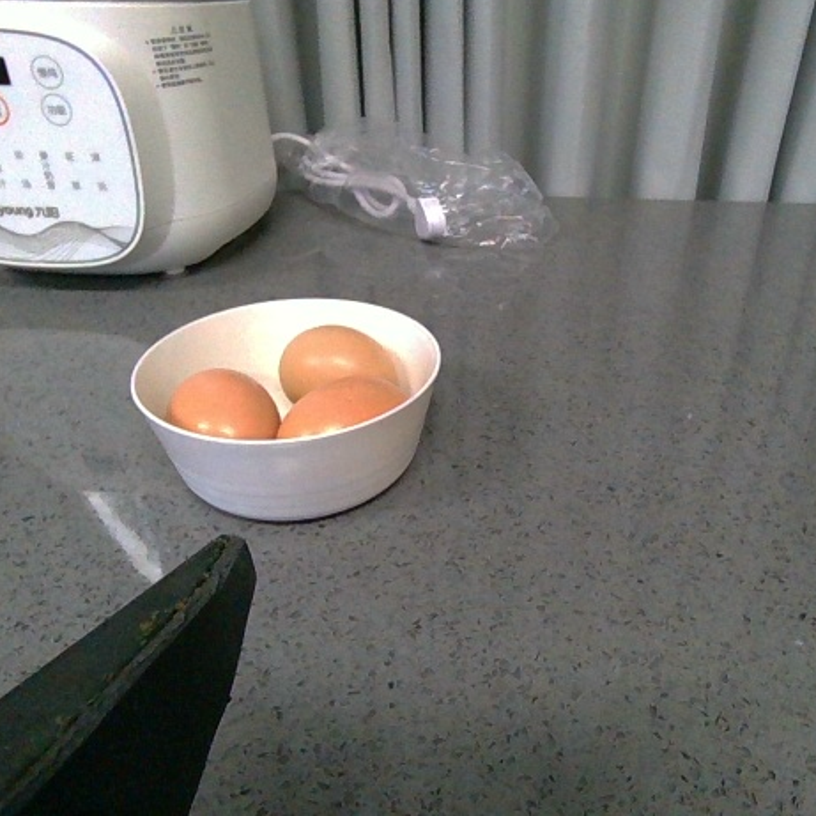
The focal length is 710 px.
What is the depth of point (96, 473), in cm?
28.8
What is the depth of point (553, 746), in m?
0.190
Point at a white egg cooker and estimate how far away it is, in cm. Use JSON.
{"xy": [87, 130], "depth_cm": 38.9}
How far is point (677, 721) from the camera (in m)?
0.197
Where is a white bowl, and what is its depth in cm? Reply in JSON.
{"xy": [319, 475], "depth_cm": 24.3}
